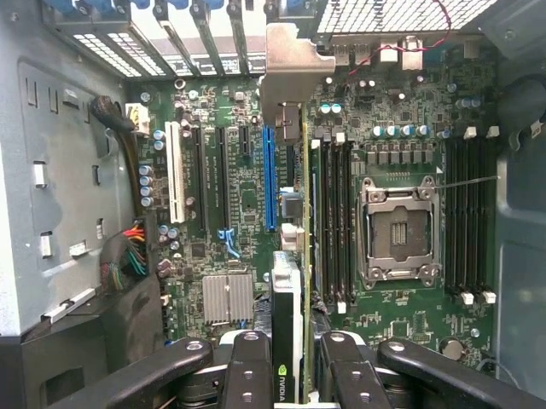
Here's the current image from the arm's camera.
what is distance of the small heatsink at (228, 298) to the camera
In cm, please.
30.4 cm

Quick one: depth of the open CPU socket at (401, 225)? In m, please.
0.305 m

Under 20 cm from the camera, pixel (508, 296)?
No

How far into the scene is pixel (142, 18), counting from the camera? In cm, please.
18.7 cm

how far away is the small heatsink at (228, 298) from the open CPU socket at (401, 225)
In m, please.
0.171 m

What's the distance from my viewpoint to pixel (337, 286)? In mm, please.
304 mm

